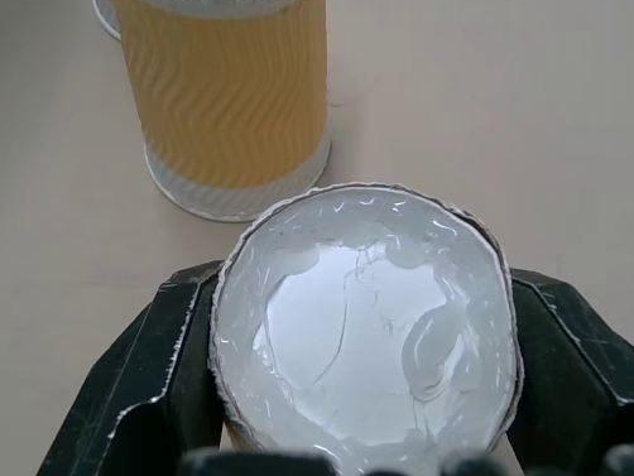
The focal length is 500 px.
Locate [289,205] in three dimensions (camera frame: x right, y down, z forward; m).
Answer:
(-0.005, -0.006, 0.086)

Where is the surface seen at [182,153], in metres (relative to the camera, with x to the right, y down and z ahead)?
(-0.040, -0.025, 0.148)

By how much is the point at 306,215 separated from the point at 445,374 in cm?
3.4

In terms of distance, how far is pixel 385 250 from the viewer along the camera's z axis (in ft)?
0.281

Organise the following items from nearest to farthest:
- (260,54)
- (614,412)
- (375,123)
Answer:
(614,412)
(260,54)
(375,123)

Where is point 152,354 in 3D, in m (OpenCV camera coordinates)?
(-0.022, 0.016, 0.066)

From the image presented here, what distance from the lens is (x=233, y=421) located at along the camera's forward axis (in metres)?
0.071

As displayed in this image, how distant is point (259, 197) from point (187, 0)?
69mm

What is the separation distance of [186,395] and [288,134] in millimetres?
100

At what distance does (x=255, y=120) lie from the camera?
0.457 feet

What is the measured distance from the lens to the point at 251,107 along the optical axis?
13.5 centimetres

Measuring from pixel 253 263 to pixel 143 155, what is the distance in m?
0.117

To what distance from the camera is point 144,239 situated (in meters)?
0.167

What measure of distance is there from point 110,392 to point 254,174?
0.338 feet

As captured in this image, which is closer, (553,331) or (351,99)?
(553,331)

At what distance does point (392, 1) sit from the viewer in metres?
0.231

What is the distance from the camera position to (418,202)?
0.283 feet

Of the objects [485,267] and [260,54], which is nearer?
[485,267]

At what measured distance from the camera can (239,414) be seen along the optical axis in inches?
2.77

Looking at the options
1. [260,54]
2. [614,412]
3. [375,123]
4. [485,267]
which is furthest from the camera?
[375,123]

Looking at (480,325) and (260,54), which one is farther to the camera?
(260,54)

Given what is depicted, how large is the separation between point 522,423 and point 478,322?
18mm

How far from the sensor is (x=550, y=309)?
0.075m
